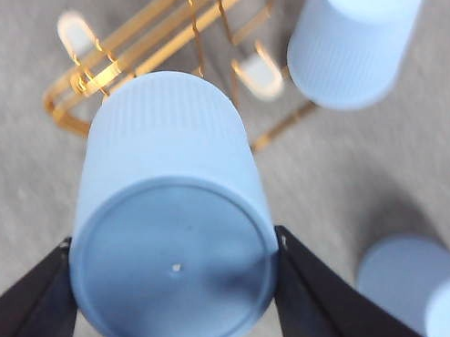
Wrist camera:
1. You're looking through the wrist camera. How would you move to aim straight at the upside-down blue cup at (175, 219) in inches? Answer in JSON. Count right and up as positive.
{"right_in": 0.0, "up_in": 0.7}
